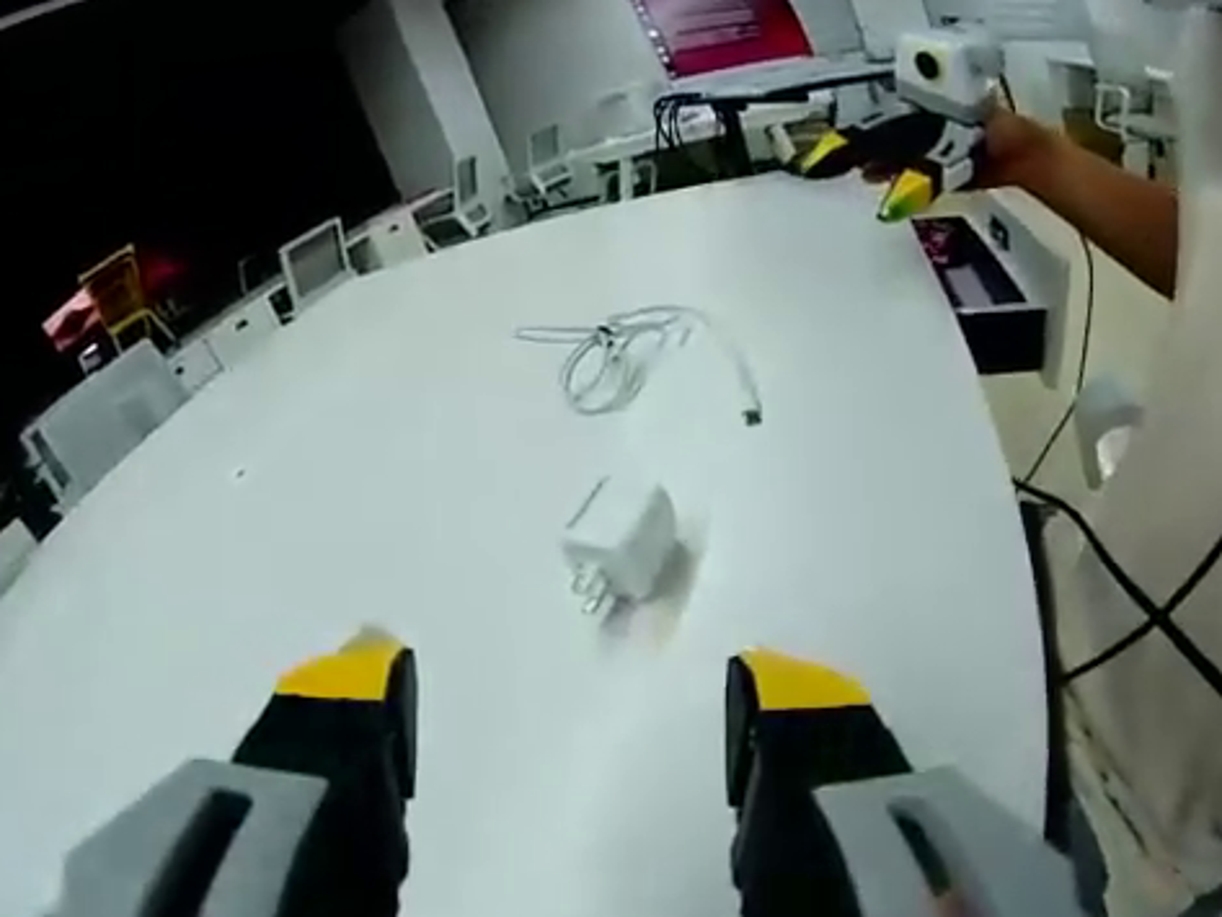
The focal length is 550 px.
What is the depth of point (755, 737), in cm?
7.5
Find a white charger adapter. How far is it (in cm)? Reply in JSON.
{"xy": [618, 533], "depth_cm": 20.4}
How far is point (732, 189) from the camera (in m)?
0.728
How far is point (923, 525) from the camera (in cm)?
18.2
